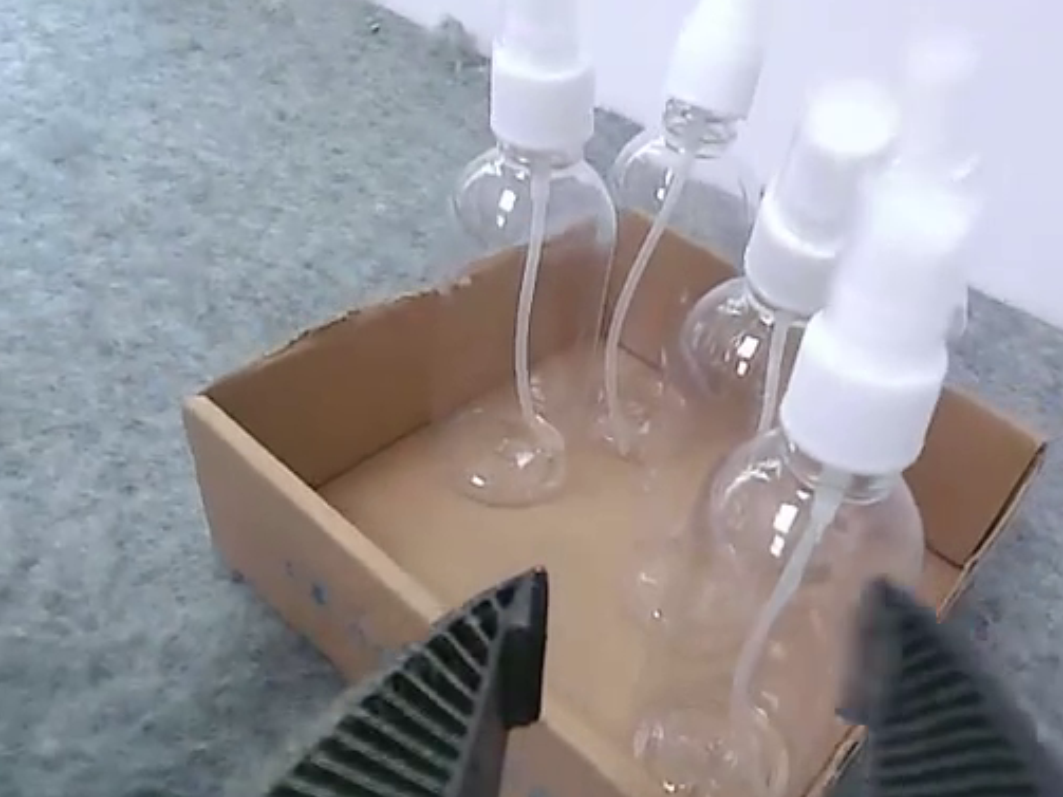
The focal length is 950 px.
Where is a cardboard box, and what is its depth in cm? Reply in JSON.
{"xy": [332, 521], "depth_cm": 19.5}
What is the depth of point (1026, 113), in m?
0.38
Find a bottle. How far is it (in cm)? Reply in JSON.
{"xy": [531, 193], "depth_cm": 22.0}
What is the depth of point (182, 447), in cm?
27.2
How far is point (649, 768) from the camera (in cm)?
22.2
